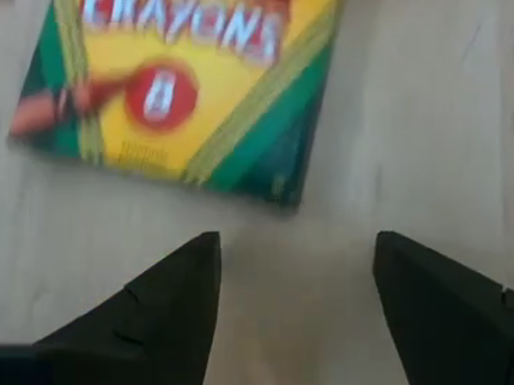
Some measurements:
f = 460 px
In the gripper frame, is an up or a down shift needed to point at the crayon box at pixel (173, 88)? It's up.
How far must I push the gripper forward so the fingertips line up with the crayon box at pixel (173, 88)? 0.9 centimetres along the approach axis.
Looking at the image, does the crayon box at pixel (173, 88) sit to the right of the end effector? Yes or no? no
